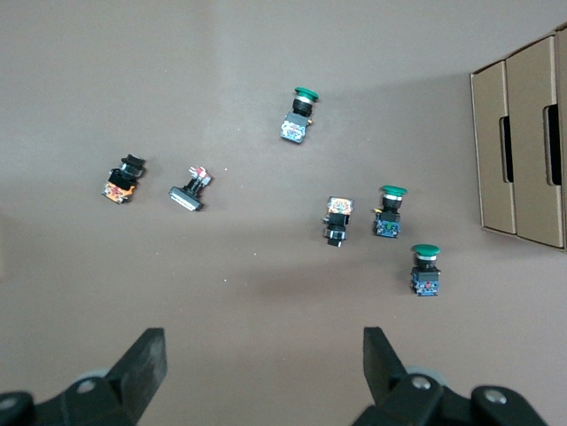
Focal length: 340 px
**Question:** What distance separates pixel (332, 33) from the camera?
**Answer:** Around 52.3 centimetres

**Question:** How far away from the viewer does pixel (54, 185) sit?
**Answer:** Around 56.0 centimetres

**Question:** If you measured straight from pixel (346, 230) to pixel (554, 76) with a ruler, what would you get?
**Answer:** Around 32.3 centimetres

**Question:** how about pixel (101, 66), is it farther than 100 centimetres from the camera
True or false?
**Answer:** False

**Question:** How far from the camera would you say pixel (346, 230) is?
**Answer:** Around 56.0 centimetres

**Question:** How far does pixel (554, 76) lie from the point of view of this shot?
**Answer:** Around 36.9 centimetres

